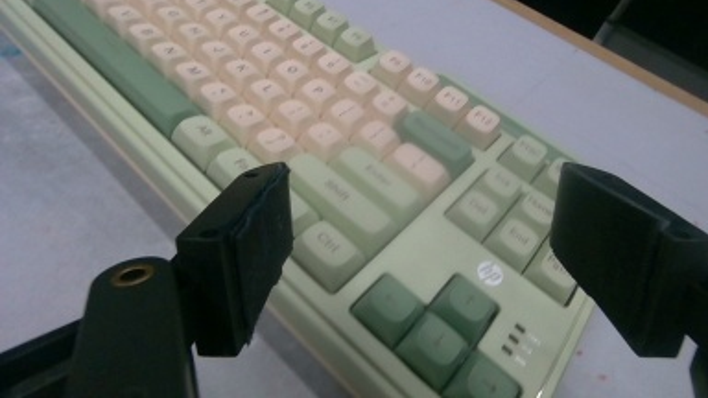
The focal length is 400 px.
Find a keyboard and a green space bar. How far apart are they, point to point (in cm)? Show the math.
Keyboard: at (224, 76), depth ≈ 19.0 cm
Green space bar: at (131, 74), depth ≈ 17.3 cm
Gap across the image ≈ 3.3 cm
Depth gap = 19.0 - 17.3 = 1.7 cm
Straight-line distance = sqrt(gap across the image^2 + depth gap^2) = sqrt(3.3^2 + 1.7^2) = 3.7 cm
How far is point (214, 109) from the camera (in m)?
0.171
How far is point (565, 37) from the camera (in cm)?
41.8
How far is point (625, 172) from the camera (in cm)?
26.7
